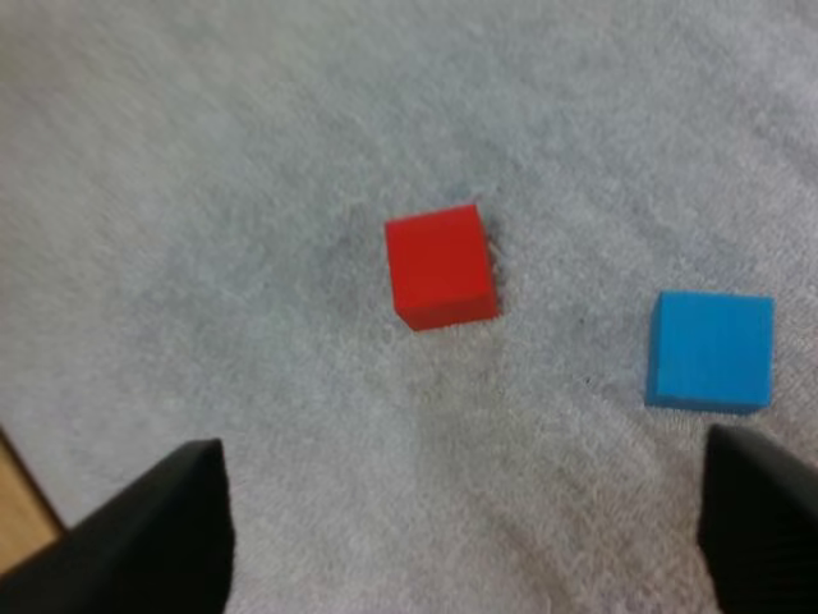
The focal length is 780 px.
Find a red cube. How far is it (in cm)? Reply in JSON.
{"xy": [441, 267], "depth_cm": 29.5}
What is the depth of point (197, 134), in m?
0.375
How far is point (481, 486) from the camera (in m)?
0.308
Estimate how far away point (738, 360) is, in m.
0.267
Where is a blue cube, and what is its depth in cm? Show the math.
Location: (712, 349)
Opposite edges: (707, 411), (716, 293)
Size in the image = √((716 − 707)² + (411 − 293)²) = 118 px
Physical size ≈ 4.2 cm
Depth = focal length × physical size ÷ size in the image = 780 × 4.2 ÷ 118 = 27.8 cm
